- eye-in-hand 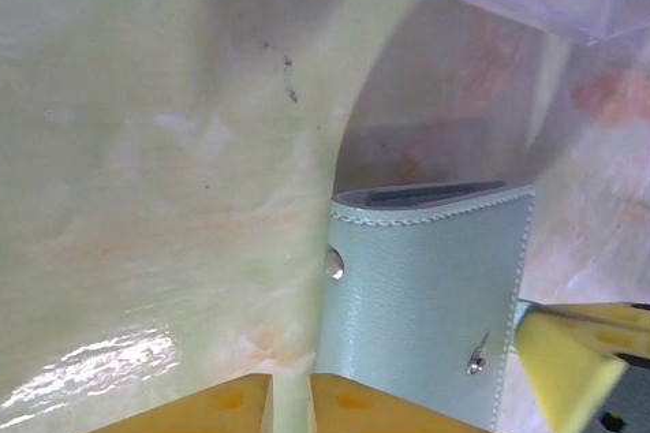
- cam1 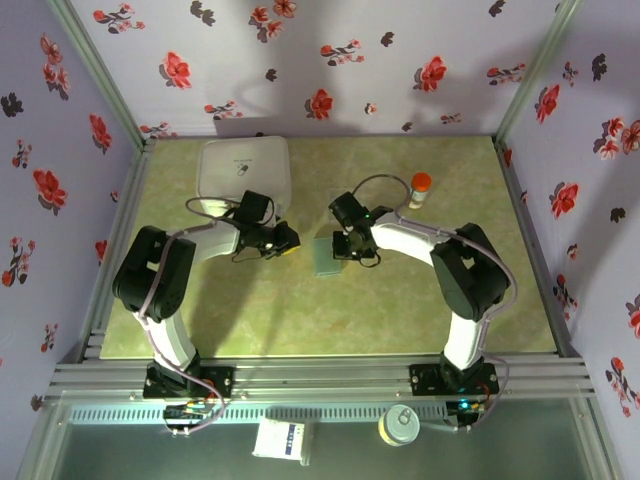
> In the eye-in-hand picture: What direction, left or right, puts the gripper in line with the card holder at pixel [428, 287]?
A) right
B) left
A)
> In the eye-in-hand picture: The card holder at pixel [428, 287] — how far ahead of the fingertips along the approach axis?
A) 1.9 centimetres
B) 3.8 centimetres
B)
